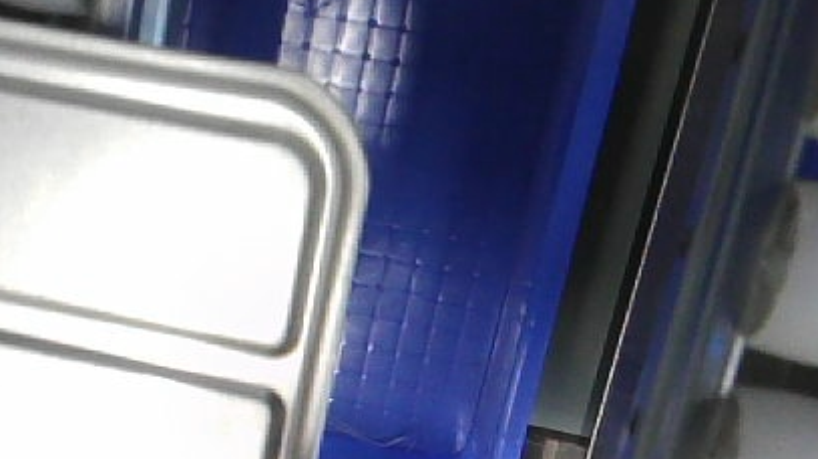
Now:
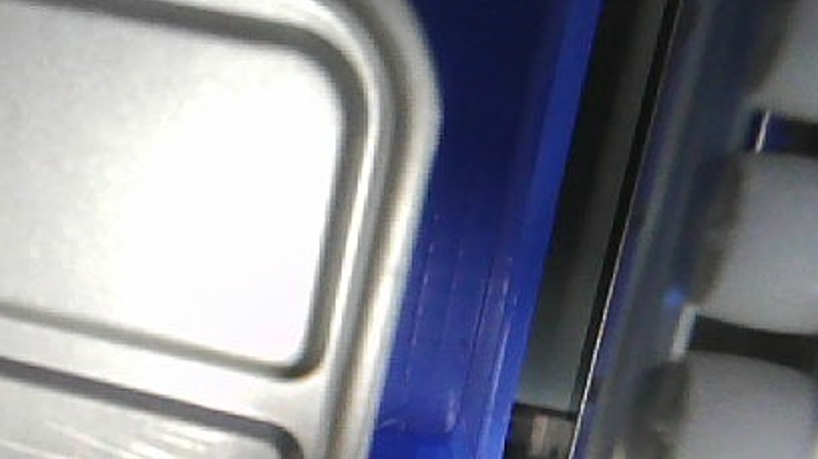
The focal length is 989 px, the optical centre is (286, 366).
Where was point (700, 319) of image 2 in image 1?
[750, 352]
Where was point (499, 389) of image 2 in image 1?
[514, 411]
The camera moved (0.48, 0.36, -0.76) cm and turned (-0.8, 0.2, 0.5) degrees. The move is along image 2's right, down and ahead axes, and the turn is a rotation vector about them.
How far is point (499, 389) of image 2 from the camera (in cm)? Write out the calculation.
Match in image 1: (514, 411)
Lens distortion: small
With the camera's turn undone = (514, 411) rotated by (0.8, -0.2, -0.5) degrees = (511, 395)
Shift in x = 511 - 499 = 12 px
Pixels from centre = 511 - 286 = 225 px
Depth = (focal length · move right - pixels from centre · move ahead) / shift = (989 · 0.48 - 225 · (-0.76)) / 12 = (474.72 - (-171)) / 12 = 645.72 / 12 = 53.8 cm
